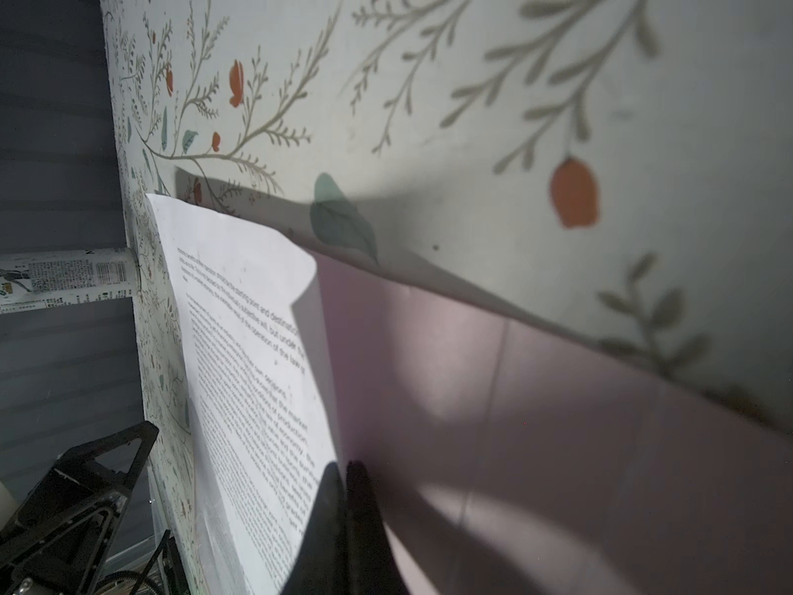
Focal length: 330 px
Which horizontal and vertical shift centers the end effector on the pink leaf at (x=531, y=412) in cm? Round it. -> right: 3 / up: 4
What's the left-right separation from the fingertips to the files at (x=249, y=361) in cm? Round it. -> left: 4
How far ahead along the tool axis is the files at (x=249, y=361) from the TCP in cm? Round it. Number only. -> 6
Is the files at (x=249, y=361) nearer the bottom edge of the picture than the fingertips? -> no
